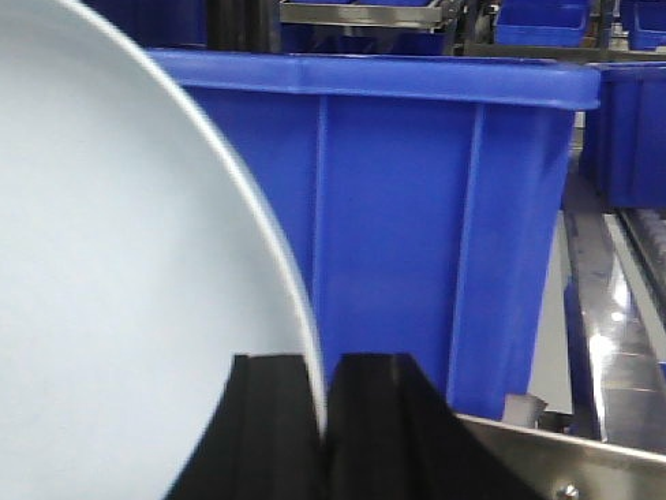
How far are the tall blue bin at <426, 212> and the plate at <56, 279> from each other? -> 17.4 centimetres
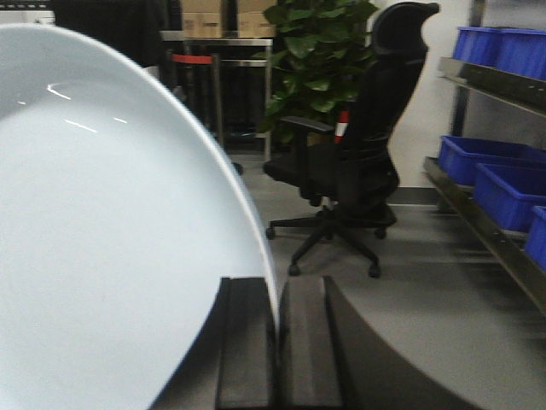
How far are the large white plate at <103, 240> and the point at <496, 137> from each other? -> 279.6 centimetres
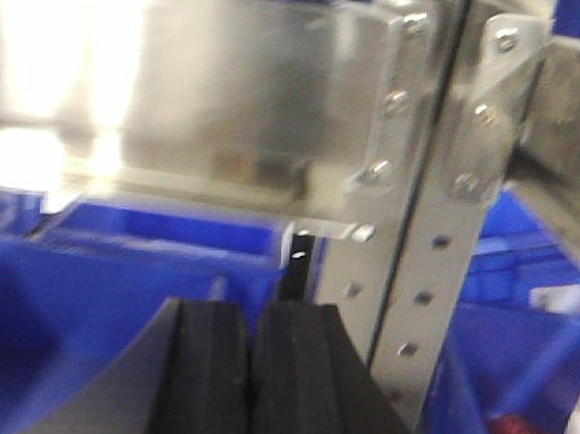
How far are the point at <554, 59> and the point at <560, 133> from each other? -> 4.4 centimetres
